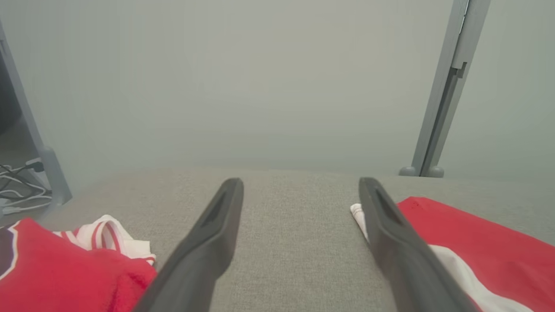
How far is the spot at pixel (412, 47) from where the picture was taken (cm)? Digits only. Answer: 59.7
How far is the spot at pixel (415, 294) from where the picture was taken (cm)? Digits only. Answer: 6.0
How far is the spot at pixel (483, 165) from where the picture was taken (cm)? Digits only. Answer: 69.9
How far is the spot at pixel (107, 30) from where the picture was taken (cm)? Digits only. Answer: 64.2
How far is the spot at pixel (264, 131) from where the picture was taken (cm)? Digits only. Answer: 71.5
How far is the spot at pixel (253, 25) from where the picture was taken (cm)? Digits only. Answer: 61.1
